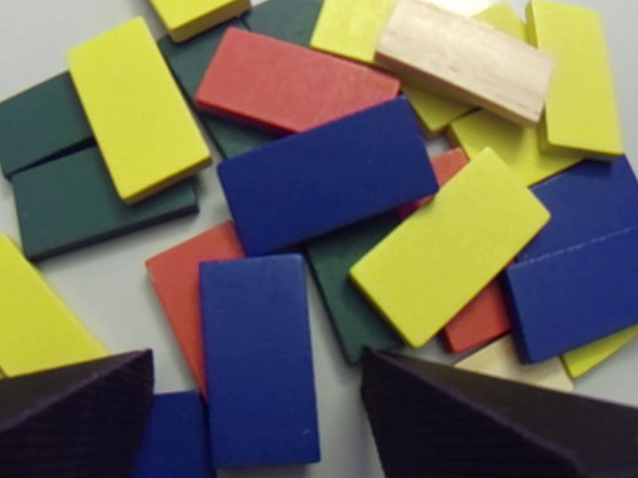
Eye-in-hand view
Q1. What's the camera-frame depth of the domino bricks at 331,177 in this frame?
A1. 12 centimetres from the camera.

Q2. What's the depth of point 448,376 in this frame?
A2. 10 centimetres from the camera.

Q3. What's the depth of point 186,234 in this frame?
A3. 13 centimetres from the camera.

